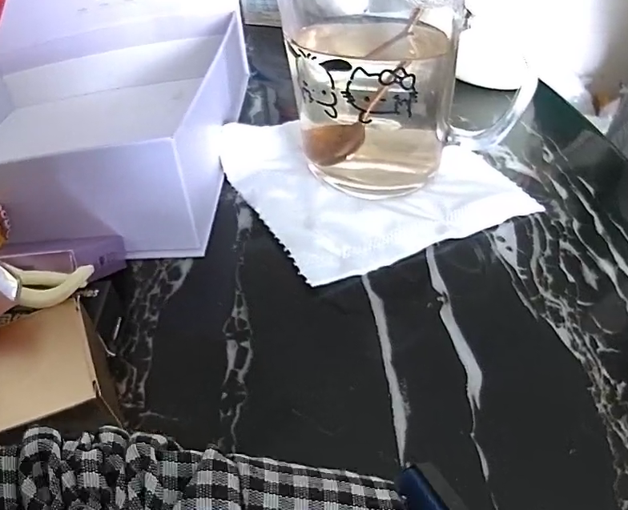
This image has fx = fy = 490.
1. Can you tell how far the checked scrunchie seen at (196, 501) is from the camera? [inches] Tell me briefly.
That's 3.2 in.
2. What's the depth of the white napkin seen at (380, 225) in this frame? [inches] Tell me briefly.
About 8.8 in from the camera.
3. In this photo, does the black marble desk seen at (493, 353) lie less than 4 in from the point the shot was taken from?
no
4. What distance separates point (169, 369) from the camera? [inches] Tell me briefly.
6.5 in, roughly.
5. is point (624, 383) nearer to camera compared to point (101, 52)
yes
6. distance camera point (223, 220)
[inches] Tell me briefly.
9.1 in or so.
